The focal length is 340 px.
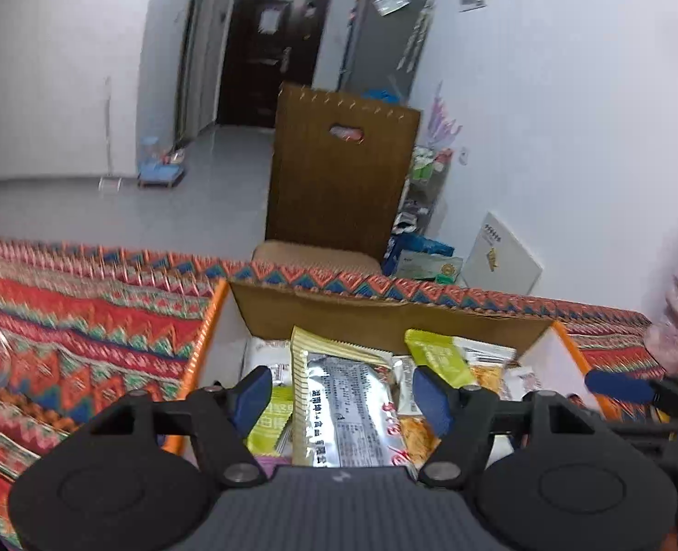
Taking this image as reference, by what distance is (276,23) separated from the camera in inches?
127.15

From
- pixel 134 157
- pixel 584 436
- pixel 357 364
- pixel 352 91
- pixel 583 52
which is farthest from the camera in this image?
pixel 352 91

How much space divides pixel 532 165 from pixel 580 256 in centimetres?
41.1

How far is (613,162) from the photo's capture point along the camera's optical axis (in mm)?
660

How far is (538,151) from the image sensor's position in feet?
3.237

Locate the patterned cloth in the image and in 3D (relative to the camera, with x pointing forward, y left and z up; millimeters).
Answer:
[80, 313], at (266, 255, -35)

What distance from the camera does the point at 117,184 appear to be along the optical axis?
206.7 centimetres

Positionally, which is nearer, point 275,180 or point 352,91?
point 275,180

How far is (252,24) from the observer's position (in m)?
3.194

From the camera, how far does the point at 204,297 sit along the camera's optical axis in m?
0.328

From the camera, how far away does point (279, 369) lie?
0.248 m

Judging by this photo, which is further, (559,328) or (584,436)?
(559,328)

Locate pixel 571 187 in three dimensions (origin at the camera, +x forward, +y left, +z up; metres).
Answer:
(0.833, -0.692, 0.270)

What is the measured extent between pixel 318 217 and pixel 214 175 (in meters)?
1.925

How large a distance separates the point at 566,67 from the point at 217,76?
392.6 centimetres

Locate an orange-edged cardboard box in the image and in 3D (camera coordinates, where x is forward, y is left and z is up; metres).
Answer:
(392, 315), at (0.280, -0.044, -0.033)

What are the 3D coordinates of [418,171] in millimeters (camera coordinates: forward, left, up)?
(1599, -385, 510)

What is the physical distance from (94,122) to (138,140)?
0.391 meters

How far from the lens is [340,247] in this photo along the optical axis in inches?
38.52
